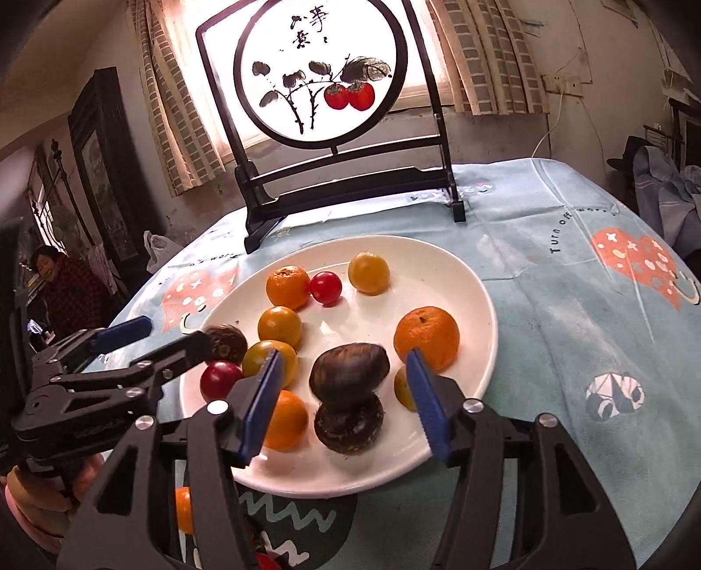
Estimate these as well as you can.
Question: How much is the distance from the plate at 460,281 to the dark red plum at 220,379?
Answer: About 20.0 centimeters

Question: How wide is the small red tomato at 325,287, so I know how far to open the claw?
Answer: About 3.1 centimeters

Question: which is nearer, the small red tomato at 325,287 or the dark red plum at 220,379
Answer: The dark red plum

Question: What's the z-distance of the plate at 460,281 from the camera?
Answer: About 20.7 centimeters

